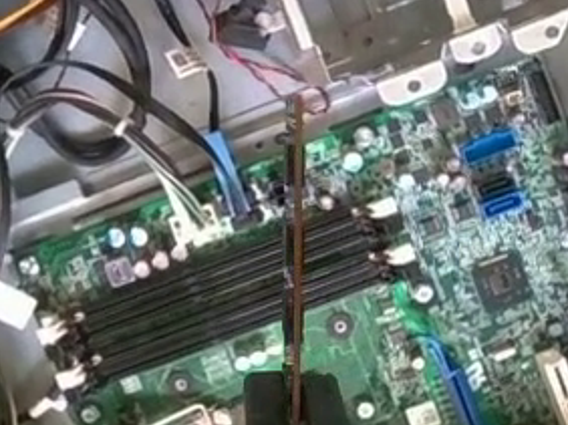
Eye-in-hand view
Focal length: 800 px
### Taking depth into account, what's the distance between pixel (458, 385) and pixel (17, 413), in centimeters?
Roughly 20 cm.

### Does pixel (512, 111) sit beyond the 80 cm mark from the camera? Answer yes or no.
no

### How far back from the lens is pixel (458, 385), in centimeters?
It's 35 cm away.

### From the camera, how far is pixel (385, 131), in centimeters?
Close to 34 cm.

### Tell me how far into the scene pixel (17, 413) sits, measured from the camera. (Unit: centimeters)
36 cm.

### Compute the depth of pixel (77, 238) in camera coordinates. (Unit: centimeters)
Close to 35 cm.

